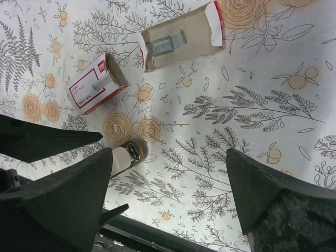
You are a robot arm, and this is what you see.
<question>Is the silver staple strip at (168, 43) less than 51 mm from where the fingers end? Answer yes or no.</question>
<answer>no</answer>
